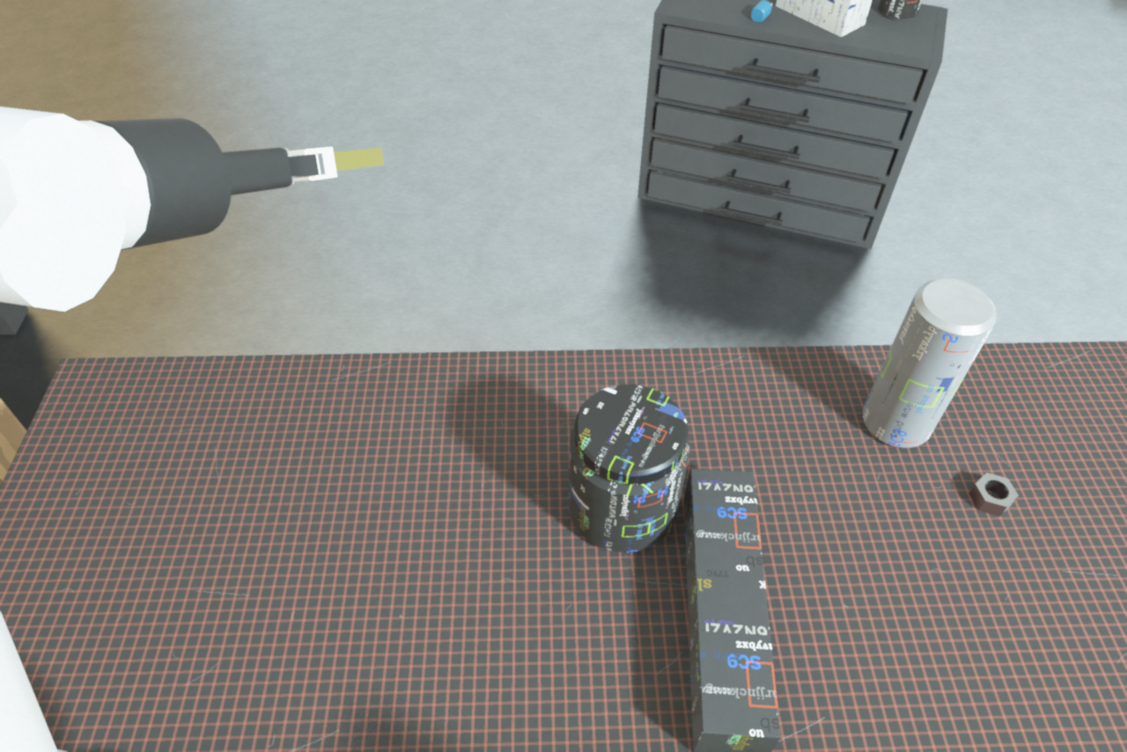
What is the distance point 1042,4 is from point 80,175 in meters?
2.914

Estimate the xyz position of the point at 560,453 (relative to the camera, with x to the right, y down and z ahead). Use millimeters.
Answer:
(-2, 60, 639)

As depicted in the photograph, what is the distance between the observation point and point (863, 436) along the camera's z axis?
65.2 cm

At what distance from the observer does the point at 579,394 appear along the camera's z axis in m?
0.677

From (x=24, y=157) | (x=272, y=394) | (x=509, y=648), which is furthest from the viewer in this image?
(x=272, y=394)

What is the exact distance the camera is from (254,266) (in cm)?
176.3

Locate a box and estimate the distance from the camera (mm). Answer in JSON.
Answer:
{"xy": [728, 616], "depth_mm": 514}

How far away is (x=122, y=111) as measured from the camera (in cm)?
213.5

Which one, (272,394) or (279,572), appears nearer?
(279,572)

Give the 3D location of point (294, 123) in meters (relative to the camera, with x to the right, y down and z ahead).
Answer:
(-0.676, -0.634, 2.104)

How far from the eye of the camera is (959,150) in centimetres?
204.8

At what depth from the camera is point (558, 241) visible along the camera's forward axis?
1.820 m

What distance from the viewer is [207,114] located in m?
2.127

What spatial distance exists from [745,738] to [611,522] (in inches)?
5.95

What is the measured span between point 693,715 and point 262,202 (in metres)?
1.695

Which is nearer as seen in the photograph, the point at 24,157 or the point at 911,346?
the point at 24,157

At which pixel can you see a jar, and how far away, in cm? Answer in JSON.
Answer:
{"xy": [627, 467], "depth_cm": 51.2}

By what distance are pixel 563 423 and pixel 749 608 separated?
210 millimetres

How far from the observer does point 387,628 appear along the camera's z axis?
0.549 metres
